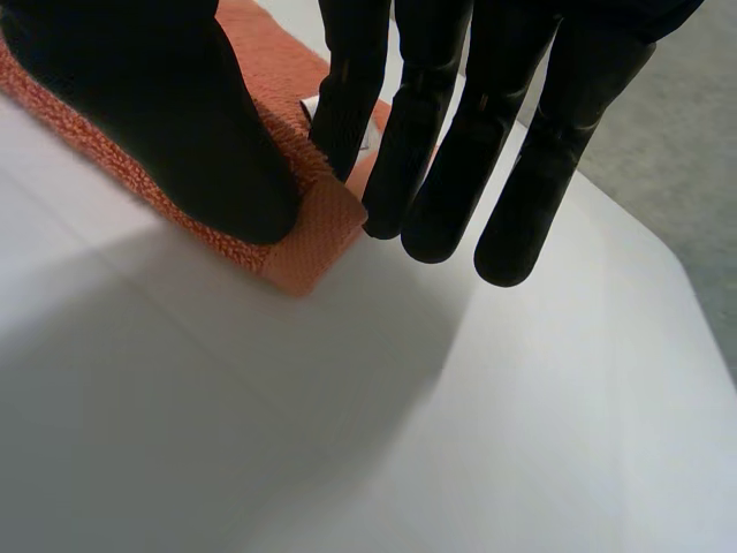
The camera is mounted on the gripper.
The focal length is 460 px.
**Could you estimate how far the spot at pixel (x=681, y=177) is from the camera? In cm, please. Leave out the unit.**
51.7

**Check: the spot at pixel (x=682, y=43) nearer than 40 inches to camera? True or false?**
true

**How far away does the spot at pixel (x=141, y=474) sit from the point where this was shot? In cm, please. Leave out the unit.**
10.9

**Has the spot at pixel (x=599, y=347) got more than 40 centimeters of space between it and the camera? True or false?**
false

